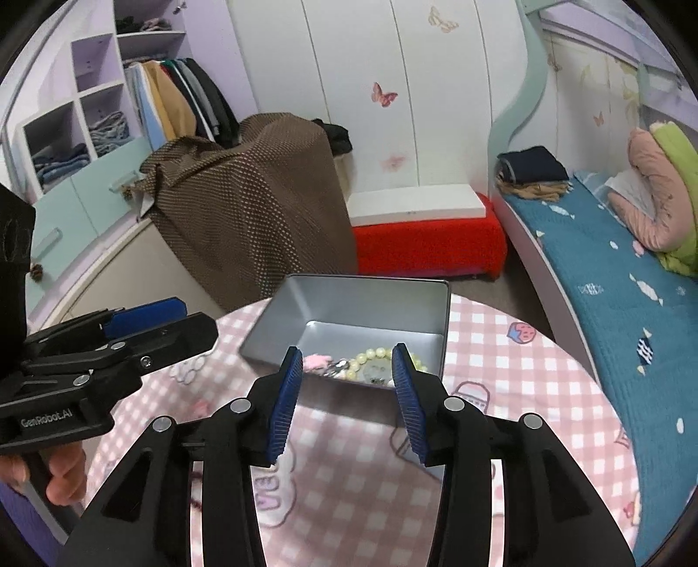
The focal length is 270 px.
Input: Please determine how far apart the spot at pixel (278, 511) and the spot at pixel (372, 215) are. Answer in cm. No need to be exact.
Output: Around 114 centimeters
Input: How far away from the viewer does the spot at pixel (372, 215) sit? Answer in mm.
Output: Around 1158 millimeters
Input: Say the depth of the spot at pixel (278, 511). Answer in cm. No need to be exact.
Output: Around 15 centimeters
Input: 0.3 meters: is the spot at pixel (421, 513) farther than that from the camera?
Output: Nope
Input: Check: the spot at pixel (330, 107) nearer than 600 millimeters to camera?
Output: Nope
